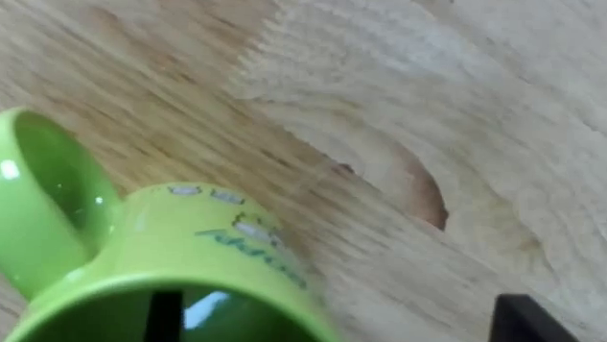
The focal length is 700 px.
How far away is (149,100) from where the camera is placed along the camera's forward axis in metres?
0.212

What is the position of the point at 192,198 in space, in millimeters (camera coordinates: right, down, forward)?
(-30, 7, 189)

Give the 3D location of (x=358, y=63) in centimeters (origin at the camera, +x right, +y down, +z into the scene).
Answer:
(1.6, -3.2, 21.9)

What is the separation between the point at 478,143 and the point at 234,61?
8.0 cm

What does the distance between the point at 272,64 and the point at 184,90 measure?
0.028 meters

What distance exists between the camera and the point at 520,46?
225 millimetres

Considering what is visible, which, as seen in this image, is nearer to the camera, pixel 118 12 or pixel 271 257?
pixel 271 257

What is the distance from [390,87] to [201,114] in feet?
0.190

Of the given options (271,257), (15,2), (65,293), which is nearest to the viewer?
(65,293)

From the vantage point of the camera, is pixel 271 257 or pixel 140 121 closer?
pixel 271 257

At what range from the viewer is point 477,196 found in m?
0.232

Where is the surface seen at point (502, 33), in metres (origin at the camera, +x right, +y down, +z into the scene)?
(0.058, -0.040, 0.224)

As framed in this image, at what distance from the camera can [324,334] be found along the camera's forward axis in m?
0.130

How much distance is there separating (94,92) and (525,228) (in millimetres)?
143

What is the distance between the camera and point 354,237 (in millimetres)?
229

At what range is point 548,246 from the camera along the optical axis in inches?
9.37

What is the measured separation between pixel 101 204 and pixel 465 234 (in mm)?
118

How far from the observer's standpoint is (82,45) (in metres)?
0.207

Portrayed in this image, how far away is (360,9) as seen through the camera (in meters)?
0.217

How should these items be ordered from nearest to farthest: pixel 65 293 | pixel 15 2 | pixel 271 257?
1. pixel 65 293
2. pixel 271 257
3. pixel 15 2

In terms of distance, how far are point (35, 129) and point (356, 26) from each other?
0.332ft

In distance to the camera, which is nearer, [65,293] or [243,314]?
[65,293]

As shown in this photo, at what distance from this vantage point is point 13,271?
0.449ft
